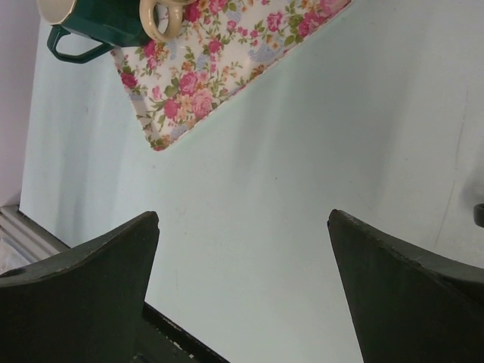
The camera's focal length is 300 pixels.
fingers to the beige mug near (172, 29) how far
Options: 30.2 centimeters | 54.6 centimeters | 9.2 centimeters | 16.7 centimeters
30.2 centimeters
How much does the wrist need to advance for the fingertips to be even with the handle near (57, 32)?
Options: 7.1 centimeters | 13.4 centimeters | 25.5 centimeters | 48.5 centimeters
25.5 centimeters
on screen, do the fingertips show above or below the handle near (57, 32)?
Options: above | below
below
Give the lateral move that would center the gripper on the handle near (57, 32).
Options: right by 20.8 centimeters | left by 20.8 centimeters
left by 20.8 centimeters
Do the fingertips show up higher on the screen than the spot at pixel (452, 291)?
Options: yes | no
yes
